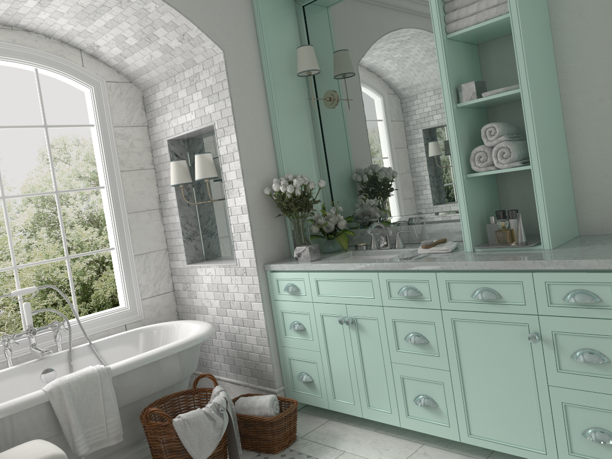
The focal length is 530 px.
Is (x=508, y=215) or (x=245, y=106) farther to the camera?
(x=245, y=106)

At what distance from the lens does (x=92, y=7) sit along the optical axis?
3.72 m

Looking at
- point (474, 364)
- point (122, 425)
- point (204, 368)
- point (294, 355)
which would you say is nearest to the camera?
point (474, 364)

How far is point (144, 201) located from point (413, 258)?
2560 millimetres

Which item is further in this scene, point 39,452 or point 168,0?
point 168,0

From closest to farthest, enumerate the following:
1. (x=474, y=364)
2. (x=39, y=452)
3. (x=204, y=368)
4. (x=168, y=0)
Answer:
(x=39, y=452)
(x=474, y=364)
(x=168, y=0)
(x=204, y=368)

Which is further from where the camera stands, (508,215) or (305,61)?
(305,61)

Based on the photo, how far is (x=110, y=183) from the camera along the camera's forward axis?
14.6ft

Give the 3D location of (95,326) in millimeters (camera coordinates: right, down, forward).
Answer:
(-1691, 953, 4250)

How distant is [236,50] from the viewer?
3973 millimetres

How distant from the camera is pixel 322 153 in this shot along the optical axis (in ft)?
14.4

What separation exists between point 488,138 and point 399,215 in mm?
1096

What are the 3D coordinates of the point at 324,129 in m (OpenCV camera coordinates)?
(0.15, -0.64, 4.35)

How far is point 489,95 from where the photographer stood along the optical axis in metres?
2.96

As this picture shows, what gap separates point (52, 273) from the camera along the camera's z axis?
8910 millimetres

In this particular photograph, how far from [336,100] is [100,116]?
77.8 inches

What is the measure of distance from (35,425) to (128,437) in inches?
25.5

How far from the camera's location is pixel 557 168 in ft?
9.64

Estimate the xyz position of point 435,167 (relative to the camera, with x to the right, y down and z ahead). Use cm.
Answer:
(90, -28, 368)

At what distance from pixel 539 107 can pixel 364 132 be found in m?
1.48

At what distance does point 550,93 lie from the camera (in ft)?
9.69

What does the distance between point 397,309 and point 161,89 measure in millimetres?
2749

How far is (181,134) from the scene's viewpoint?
4.38 meters
